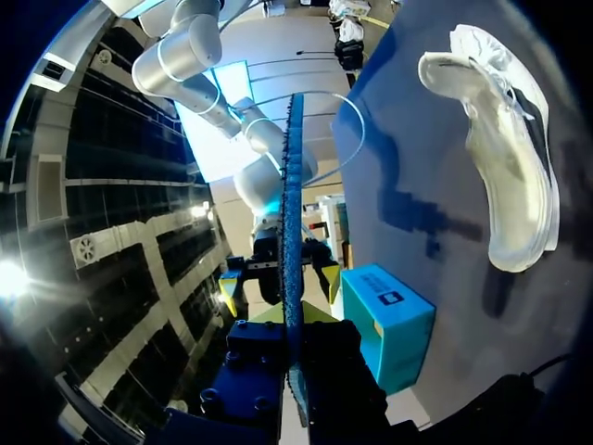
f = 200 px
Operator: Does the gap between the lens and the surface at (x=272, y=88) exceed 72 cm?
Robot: yes
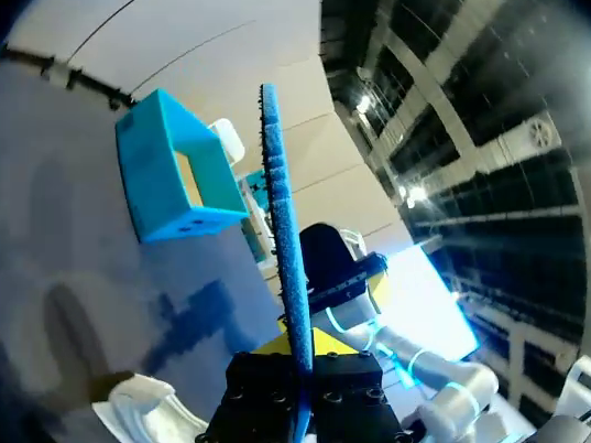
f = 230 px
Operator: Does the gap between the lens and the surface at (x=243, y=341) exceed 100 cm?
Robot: no
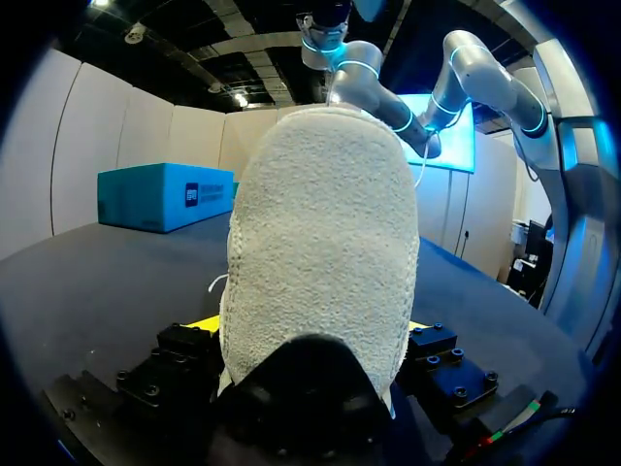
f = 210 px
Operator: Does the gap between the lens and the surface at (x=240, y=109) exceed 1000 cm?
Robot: no
